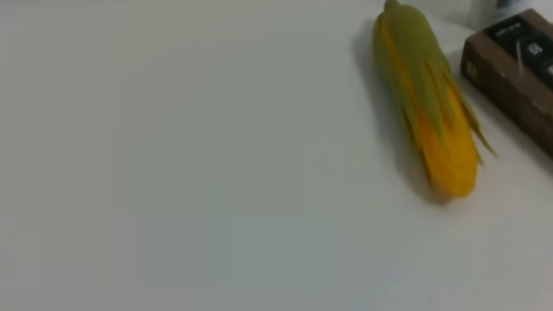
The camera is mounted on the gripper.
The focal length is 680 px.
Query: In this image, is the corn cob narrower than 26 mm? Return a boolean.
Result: False
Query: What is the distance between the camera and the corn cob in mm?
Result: Roughly 526 mm
